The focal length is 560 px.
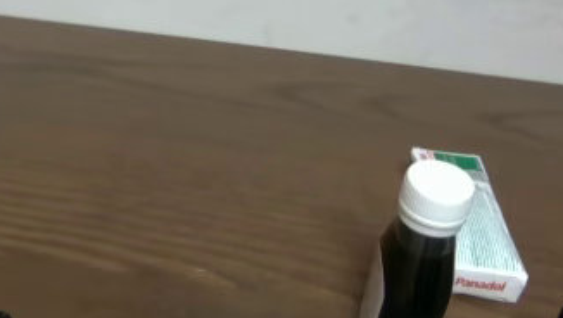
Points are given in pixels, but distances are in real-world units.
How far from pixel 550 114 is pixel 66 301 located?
46.6 cm

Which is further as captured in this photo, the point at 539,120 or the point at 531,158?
the point at 539,120

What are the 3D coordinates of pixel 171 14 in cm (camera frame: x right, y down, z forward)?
(-12.0, -15.8, 60.7)

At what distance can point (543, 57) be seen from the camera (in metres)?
0.592

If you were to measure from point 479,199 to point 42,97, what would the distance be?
368 millimetres

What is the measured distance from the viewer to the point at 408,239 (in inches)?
9.56

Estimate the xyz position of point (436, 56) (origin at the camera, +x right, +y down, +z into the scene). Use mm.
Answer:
(166, -111, 603)

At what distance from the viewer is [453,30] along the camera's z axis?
1.919 ft

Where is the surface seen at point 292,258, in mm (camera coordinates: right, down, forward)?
(7, 61, 350)

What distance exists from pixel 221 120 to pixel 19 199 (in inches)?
6.90

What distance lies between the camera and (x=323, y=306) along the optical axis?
32.1 cm

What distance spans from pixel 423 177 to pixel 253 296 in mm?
134

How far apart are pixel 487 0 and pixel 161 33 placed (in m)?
0.349

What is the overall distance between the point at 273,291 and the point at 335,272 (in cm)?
4.2

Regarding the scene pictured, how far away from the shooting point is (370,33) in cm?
59.7

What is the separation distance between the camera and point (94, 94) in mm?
498

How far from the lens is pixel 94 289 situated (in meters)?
0.316

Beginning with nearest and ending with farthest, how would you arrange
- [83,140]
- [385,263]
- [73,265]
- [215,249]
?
[385,263]
[73,265]
[215,249]
[83,140]

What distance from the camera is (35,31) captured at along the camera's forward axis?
60.2cm

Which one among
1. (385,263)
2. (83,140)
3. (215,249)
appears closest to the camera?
(385,263)

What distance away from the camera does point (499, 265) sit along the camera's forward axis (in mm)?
324

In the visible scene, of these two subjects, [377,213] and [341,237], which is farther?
[377,213]

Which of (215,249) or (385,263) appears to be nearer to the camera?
(385,263)
